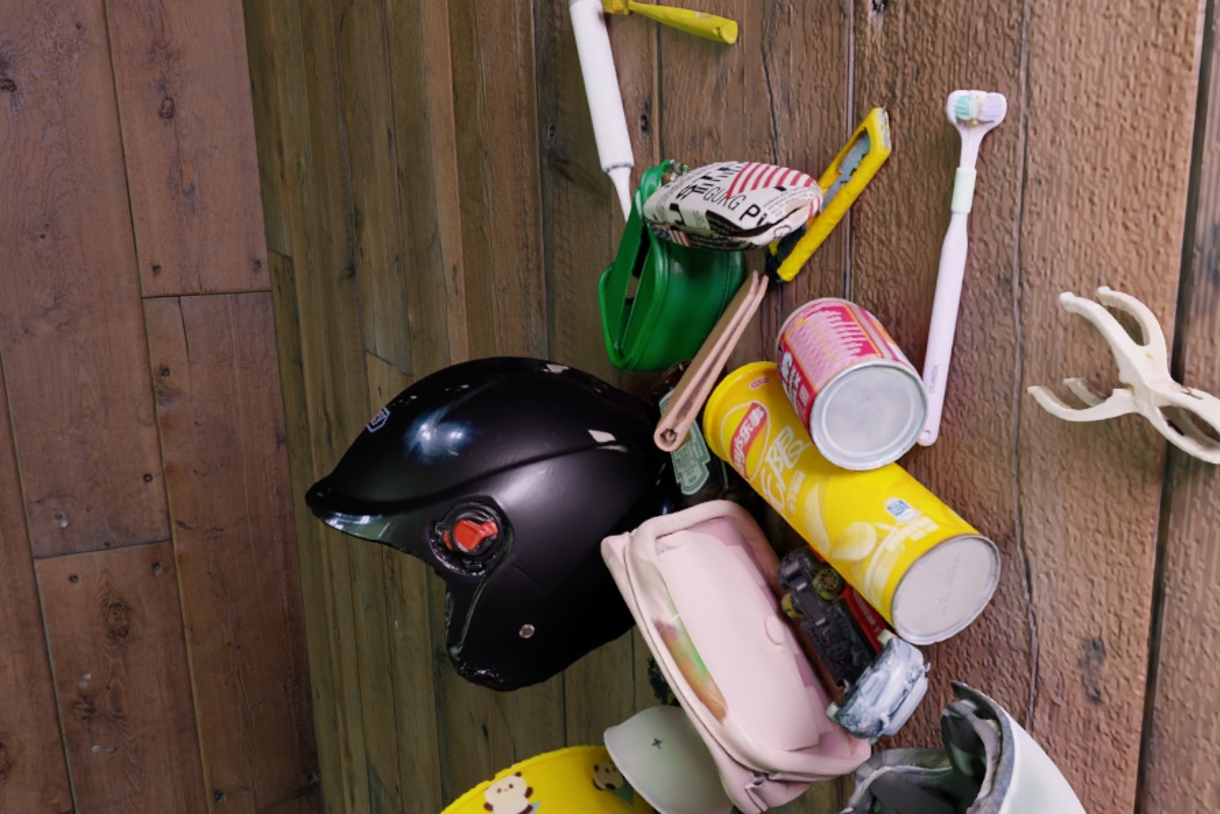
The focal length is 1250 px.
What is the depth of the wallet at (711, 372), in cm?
80.1
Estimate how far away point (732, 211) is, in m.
0.74
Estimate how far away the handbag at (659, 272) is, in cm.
89.9
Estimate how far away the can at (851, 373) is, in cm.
69.3
